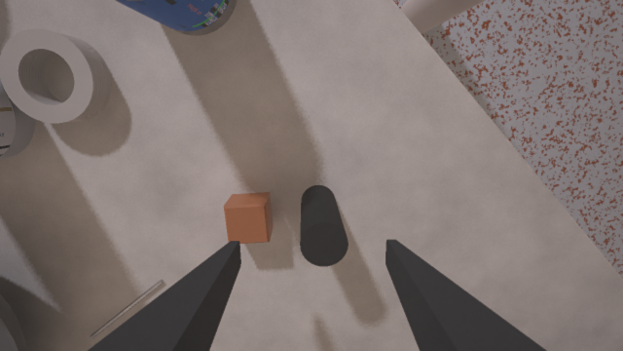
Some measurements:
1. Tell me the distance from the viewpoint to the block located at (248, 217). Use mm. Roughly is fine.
202 mm.
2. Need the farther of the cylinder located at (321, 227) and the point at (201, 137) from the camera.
The point at (201, 137).
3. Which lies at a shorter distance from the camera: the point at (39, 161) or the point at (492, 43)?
The point at (39, 161).
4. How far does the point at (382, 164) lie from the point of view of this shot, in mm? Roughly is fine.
224 mm.
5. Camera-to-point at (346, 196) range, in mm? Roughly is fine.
229 mm.
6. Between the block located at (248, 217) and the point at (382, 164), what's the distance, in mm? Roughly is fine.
99 mm.
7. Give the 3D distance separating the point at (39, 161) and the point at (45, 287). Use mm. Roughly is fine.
99 mm.
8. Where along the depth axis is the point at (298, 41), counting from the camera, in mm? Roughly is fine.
202 mm.
